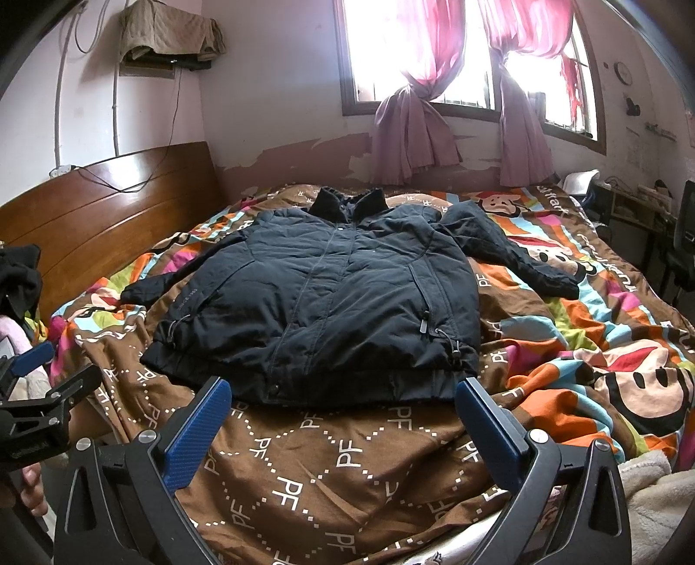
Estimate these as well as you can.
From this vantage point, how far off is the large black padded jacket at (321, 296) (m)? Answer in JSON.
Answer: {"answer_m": 0.431}
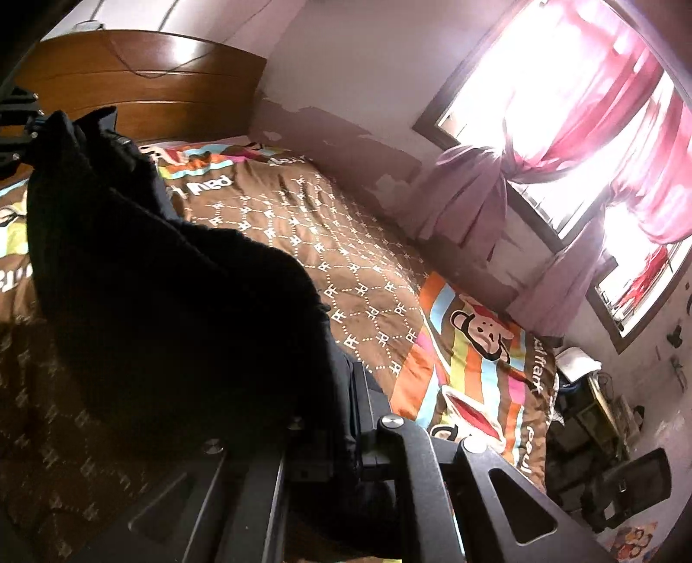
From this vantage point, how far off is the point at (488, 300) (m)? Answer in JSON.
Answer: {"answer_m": 1.164}
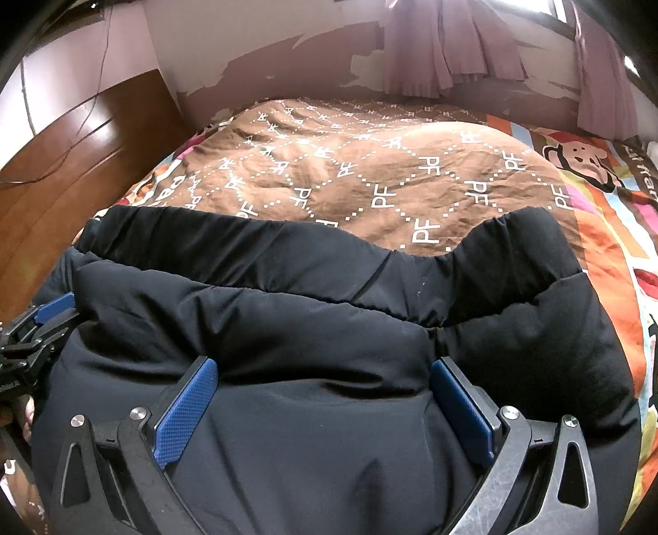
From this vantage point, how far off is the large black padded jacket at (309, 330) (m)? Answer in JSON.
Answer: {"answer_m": 0.101}
